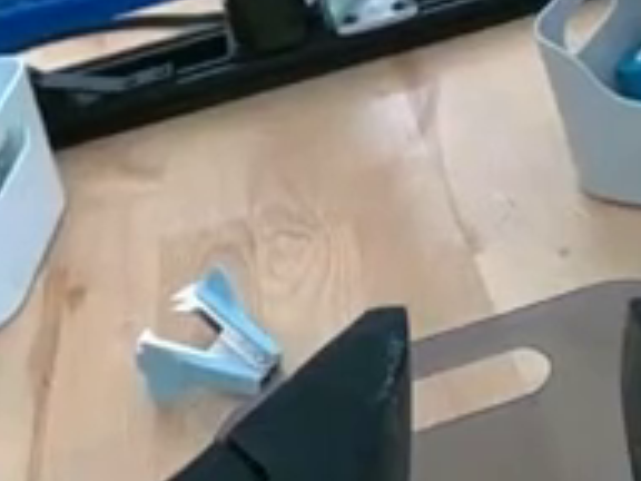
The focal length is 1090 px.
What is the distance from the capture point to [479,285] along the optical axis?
449 millimetres

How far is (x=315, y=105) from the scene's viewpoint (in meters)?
0.615

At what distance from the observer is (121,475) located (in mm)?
420

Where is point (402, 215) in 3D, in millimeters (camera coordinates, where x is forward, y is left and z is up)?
(507, -39, 12)

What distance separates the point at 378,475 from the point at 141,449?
363 millimetres

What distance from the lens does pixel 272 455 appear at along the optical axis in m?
0.073

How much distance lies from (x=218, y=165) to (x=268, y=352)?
0.584 feet

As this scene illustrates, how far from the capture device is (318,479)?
70mm

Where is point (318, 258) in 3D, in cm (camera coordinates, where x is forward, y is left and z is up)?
(49.6, 0.0, -0.8)

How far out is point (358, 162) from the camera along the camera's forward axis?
55.5 cm

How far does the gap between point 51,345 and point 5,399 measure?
0.033 meters

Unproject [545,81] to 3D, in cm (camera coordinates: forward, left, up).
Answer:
(56.8, -12.2, 8.5)

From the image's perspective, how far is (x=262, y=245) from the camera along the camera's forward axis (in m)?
0.517

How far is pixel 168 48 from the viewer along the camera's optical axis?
0.680 m

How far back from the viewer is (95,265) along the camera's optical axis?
0.543 metres
